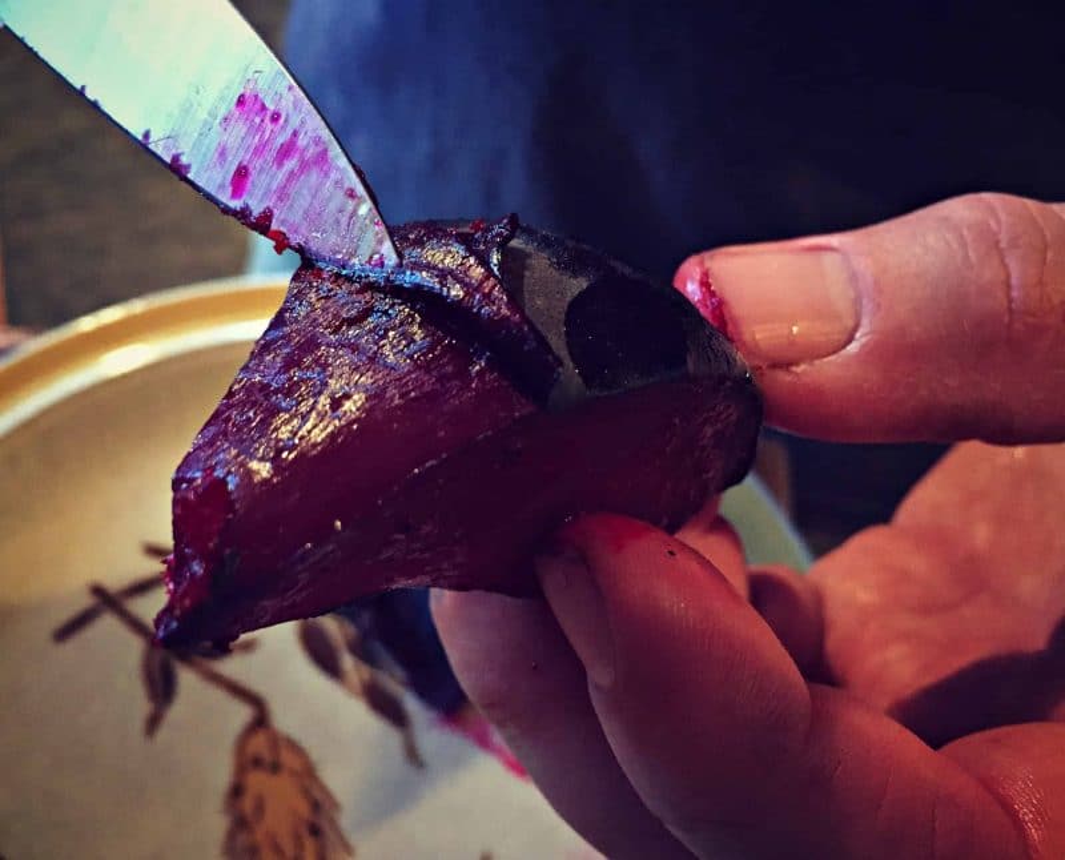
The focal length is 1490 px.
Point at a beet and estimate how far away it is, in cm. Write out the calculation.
Location: (449, 430)
Endpoints: (177, 521), (720, 334)
Apparent size = sqrt((720 - 177)^2 + (521 - 334)^2) = 574 px
Physical size: about 5.8 cm
Depth = focal length * physical size / apparent size = 1490 * 5.8 / 574 = 15.1 cm
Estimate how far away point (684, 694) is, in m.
0.158
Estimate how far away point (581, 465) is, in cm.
15.8
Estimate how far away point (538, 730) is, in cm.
18.6
